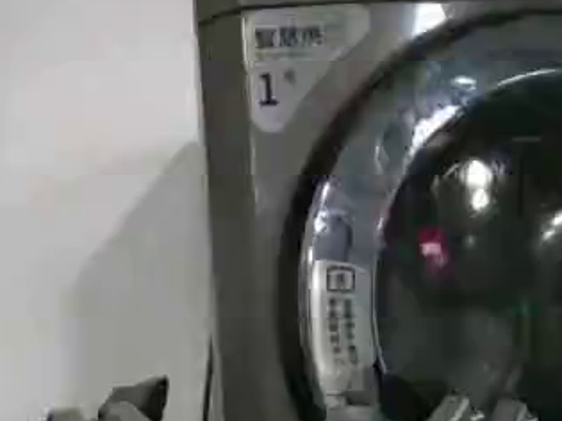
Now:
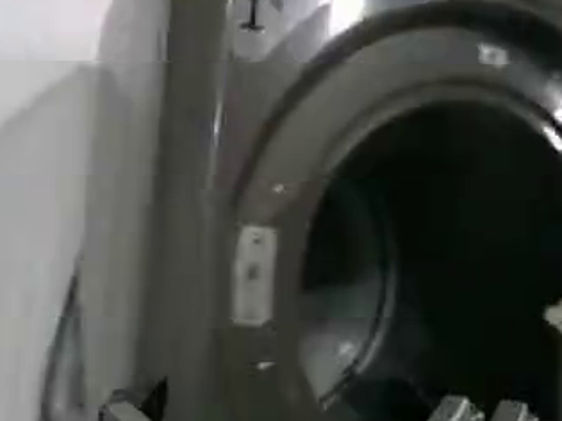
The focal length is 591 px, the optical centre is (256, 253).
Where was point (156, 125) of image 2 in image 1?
[210, 202]
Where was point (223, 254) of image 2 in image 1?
[281, 301]
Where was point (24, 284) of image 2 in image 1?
[172, 347]
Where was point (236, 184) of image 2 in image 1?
[282, 239]
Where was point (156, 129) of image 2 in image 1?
[210, 206]
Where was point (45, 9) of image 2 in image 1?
[150, 107]
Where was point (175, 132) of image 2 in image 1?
[225, 205]
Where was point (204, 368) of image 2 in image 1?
[281, 404]
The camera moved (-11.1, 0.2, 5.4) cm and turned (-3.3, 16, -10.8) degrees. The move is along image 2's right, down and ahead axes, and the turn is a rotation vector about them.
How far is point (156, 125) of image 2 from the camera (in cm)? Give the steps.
Same point in image 1: (210, 202)
Lens distortion: small
Without the rotation = (210, 202) rotated by (3.3, -16, 10.8) degrees = (50, 139)
Shift in x = 50 - 156 = -106 px
Pixels from centre = 50 - 256 = -206 px
Depth = (focal length * move right - pixels from centre * move ahead) / shift = (591 * (-11.1) - (-206) * 5.4) / (-106) = (-6560.1 - (-1112.4)) / (-106) = -5447.7 / (-106) = 51.4 cm
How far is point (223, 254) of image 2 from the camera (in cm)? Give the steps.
Same point in image 1: (281, 301)
Lens distortion: small
Without the rotation = (281, 301) rotated by (3.3, -16, 10.8) degrees = (108, 256)
Shift in x = 108 - 223 = -115 px
Pixels from centre = 108 - 256 = -148 px
Depth = (focal length * move right - pixels from centre * move ahead) / shift = (591 * (-11.1) - (-148) * 5.4) / (-115) = (-6560.1 - (-799.2)) / (-115) = -5760.9 / (-115) = 50.1 cm
